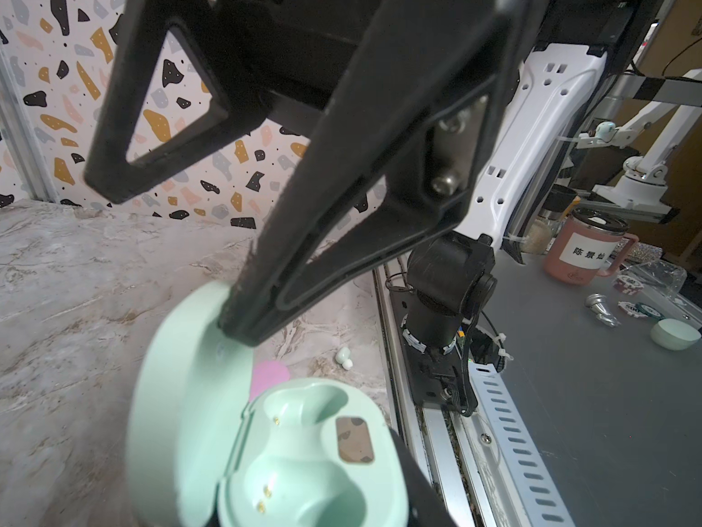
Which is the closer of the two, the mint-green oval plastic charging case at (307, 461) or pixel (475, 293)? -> mint-green oval plastic charging case at (307, 461)
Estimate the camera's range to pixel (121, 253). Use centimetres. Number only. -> 46.0
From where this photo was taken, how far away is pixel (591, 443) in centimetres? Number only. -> 34.8
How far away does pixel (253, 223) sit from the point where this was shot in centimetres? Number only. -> 68.0
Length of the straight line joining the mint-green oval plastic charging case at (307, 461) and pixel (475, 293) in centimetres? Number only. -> 30.9
